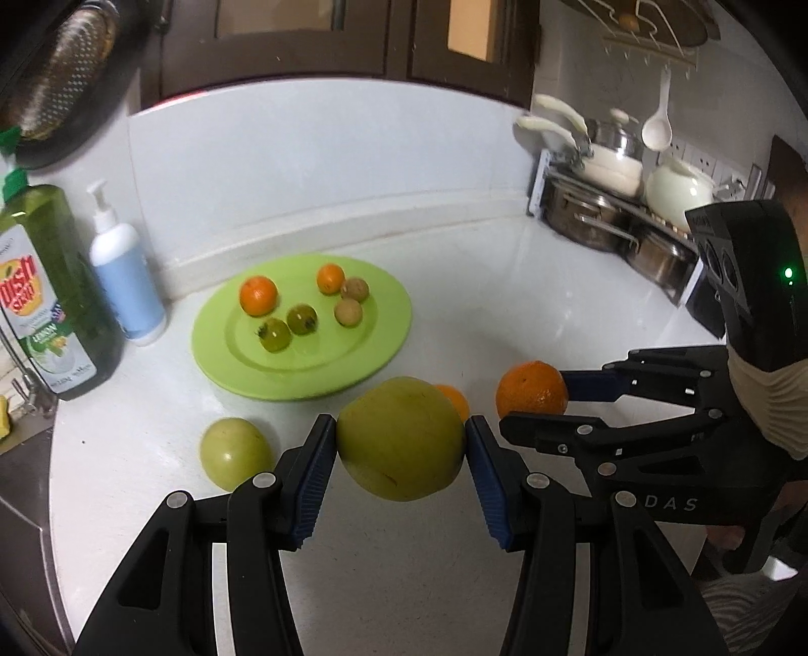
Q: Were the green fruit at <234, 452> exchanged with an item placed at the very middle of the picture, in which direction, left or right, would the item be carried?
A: left
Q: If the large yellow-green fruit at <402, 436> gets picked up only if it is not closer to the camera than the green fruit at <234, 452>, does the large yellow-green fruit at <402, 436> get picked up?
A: no
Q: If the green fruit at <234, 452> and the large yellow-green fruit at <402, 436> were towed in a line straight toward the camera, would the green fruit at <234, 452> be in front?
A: no
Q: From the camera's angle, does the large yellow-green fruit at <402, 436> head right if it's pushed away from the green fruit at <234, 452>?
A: yes
